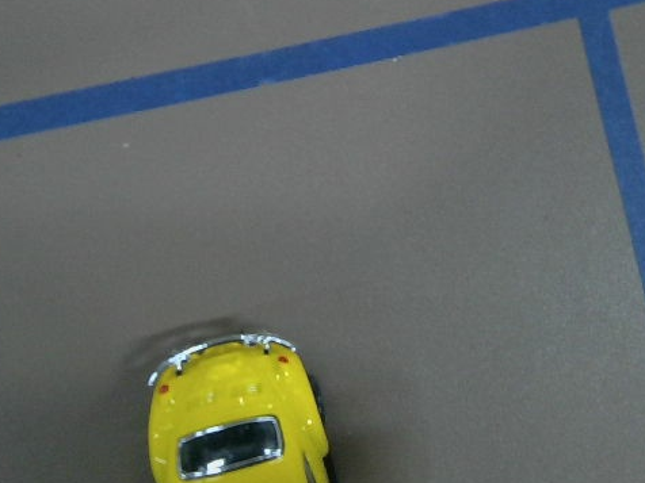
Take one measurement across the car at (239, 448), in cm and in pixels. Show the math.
Actual span ≈ 4.4 cm
Endpoints: (151, 467), (324, 431)
Apparent span = √((324 − 151)² + (467 − 431)²) = 177 px
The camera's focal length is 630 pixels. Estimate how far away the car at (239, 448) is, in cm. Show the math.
Distance from the camera = focal length × actual span ÷ apparent span = 630 × 4.4 ÷ 177 = 15.7 cm
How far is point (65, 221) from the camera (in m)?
0.181
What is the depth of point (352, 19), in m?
0.187
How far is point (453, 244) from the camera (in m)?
0.186
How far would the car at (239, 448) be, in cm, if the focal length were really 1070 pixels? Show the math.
Distance from the camera = focal length × actual span ÷ apparent span = 1070 × 4.4 ÷ 177 = 26.6 cm
